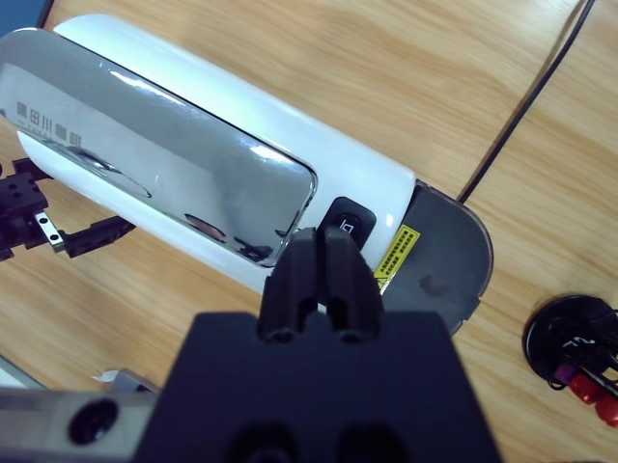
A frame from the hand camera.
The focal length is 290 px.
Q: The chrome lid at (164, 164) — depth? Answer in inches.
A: 5.1 in.
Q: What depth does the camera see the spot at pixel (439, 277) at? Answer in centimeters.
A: 17.3 cm.
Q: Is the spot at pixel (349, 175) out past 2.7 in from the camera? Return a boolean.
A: True
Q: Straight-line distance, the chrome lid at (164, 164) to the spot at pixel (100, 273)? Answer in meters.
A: 0.345 m.
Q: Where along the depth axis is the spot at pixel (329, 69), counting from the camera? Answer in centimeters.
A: 31.9 cm.
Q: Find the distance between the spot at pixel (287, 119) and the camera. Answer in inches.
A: 5.2 in.
